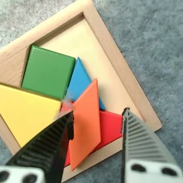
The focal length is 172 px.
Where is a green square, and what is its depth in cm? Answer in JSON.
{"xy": [48, 73], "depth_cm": 13.7}
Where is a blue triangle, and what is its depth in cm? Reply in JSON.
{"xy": [80, 81], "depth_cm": 13.8}
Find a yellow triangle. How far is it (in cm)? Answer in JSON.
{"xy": [23, 110], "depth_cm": 14.1}
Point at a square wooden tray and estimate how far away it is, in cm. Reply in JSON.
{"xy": [121, 64], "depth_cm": 13.7}
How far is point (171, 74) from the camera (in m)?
0.145
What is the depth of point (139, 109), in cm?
14.0
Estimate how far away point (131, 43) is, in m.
0.144
